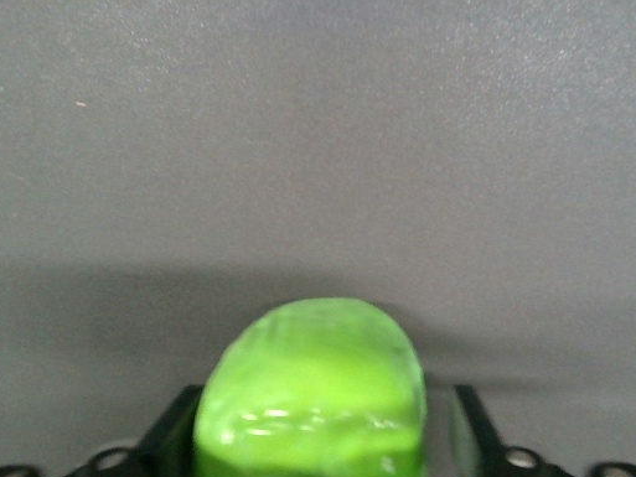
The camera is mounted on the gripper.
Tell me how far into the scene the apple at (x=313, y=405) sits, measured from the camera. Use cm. 12.5
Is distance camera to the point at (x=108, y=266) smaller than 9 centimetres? nope
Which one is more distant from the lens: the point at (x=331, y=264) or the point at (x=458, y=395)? point at (x=331, y=264)
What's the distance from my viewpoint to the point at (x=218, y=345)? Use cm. 18.5
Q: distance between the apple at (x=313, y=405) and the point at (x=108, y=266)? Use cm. 10.4
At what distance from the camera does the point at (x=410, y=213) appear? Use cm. 17.3
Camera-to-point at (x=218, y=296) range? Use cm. 18.3
